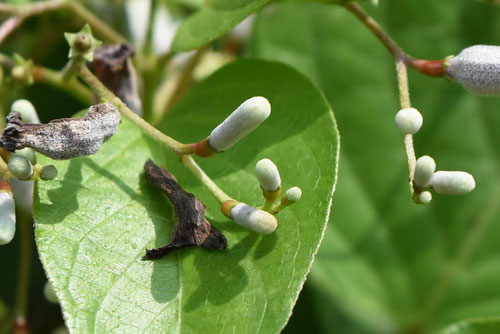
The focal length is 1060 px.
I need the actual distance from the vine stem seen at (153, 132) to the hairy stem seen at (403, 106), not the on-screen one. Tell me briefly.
About 35 millimetres, straight-line.
